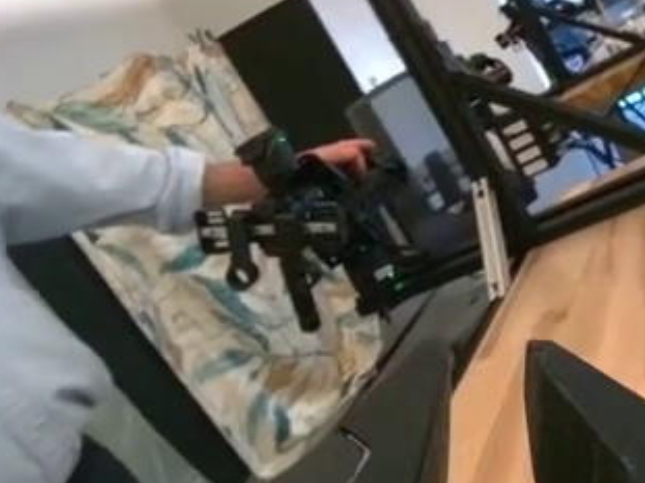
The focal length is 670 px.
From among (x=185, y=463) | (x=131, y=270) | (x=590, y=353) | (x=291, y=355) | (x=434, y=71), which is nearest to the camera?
(x=590, y=353)

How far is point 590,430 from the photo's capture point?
0.244 ft

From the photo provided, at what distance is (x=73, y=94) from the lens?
298.9cm

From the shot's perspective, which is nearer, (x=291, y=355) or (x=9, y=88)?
(x=291, y=355)

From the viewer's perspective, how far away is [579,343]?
52.0 cm

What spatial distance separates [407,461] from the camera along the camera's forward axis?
67 millimetres

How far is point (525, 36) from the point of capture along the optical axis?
2.342 metres

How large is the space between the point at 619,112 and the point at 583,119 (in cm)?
105.3

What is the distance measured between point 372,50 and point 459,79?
288.0cm

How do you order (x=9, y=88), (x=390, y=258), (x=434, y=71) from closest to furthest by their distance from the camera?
1. (x=434, y=71)
2. (x=390, y=258)
3. (x=9, y=88)

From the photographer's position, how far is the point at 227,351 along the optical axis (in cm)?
285.8

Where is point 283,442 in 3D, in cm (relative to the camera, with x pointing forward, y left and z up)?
(284.5, 15.5, -83.5)

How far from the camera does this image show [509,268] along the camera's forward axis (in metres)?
0.770

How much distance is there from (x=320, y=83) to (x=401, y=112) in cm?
66.4

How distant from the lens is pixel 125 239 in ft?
9.117

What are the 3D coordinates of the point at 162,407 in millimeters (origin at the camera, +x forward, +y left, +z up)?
(2519, 557, -594)

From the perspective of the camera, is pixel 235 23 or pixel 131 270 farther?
pixel 235 23

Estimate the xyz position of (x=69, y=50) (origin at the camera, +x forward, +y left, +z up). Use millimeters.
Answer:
(3644, 1235, 947)

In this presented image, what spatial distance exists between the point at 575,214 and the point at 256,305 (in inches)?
93.01

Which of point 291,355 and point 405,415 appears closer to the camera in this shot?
point 405,415

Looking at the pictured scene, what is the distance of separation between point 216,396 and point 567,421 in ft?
9.052

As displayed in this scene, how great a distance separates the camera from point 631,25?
5.887ft

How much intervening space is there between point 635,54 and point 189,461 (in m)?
1.957
